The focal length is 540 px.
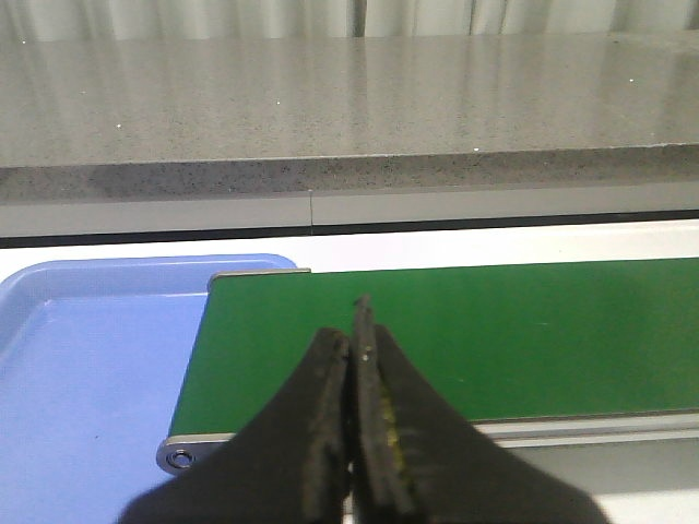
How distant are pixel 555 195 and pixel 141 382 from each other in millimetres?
443

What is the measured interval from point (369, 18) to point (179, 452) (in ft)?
3.185

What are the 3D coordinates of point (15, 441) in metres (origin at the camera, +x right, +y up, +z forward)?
(-0.219, -0.132, 0.355)

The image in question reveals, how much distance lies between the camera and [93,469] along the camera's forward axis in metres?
0.338

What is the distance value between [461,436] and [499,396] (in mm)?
256

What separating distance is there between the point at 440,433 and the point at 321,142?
0.517 meters

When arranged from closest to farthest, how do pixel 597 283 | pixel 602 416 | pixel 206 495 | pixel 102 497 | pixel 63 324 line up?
pixel 206 495 < pixel 602 416 < pixel 102 497 < pixel 597 283 < pixel 63 324

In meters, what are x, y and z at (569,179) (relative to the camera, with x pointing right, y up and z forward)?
(0.229, 0.063, 0.564)

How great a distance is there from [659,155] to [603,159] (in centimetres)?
5.9

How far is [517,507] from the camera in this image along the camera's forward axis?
0.168 feet

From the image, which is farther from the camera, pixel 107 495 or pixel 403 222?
pixel 403 222

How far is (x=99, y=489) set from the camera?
12.87 inches

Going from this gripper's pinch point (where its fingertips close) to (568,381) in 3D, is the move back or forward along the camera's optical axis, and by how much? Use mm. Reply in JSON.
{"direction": "forward", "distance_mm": 202}

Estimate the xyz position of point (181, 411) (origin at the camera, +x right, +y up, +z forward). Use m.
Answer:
(-0.093, -0.094, 0.299)

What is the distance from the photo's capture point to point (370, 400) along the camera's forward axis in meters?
0.082

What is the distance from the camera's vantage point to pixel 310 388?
0.085 meters

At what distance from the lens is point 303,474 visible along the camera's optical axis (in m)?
0.060

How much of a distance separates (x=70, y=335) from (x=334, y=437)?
437mm

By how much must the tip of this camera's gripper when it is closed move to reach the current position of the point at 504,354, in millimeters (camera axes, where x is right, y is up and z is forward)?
(96, -38, 221)

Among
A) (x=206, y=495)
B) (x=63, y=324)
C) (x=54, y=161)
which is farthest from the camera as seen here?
(x=54, y=161)

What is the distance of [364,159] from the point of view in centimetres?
54.0

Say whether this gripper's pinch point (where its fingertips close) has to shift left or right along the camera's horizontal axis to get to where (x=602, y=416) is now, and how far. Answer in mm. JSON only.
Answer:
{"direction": "right", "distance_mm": 138}

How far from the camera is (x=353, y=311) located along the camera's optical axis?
0.373 meters

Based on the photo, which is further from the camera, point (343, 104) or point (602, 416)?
point (343, 104)

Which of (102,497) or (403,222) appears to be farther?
(403,222)

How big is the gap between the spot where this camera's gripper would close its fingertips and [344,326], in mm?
243

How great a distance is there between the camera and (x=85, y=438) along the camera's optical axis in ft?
1.174
